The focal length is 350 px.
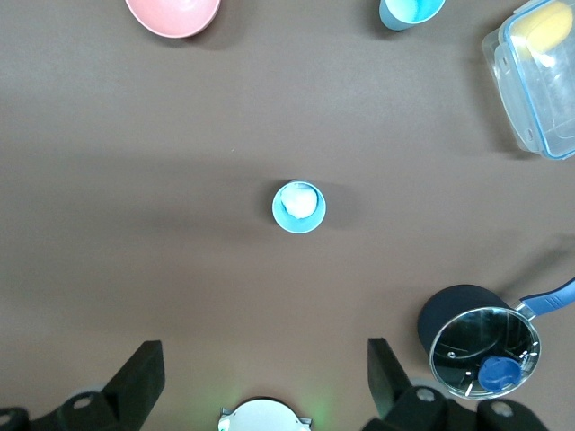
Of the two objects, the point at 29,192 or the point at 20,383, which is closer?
the point at 29,192

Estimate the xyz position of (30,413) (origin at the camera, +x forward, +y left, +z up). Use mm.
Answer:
(729, 548, -415)

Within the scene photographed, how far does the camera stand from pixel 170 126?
1.817 ft

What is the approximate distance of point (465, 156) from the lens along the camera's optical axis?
54.5cm

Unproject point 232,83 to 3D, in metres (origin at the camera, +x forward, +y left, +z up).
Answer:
(0.532, 0.088, 0.206)

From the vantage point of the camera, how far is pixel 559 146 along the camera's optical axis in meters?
0.47

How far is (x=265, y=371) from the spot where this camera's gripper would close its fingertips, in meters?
0.56

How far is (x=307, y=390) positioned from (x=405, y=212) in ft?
1.30

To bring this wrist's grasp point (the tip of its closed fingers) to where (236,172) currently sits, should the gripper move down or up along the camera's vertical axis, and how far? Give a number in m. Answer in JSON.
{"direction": "up", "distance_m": 0.132}

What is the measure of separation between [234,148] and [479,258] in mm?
451

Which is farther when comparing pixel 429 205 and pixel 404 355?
pixel 404 355

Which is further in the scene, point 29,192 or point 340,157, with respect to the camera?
point 29,192

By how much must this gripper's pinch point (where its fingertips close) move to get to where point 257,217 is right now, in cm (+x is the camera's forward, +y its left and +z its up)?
(42.6, 4.4, 5.8)

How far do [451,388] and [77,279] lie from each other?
0.69 metres

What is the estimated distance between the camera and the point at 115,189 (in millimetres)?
586

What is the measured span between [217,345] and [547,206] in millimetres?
624

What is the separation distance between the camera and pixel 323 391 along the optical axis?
68.0 cm

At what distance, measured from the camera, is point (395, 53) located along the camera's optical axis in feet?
1.68

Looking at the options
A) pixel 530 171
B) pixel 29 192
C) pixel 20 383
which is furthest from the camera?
pixel 20 383

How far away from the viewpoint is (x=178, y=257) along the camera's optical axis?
0.61 meters

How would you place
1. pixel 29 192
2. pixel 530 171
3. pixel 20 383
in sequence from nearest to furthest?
pixel 530 171 → pixel 29 192 → pixel 20 383

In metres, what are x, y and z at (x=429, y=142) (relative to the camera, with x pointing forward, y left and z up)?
(0.542, -0.220, 0.117)

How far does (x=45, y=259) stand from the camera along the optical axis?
629 millimetres

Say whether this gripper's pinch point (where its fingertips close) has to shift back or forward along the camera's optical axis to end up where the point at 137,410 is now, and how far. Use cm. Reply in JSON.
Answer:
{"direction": "back", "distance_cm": 4.0}

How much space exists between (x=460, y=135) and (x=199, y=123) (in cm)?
40.9

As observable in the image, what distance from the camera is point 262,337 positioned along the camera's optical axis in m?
0.65

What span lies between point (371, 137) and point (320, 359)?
418 mm
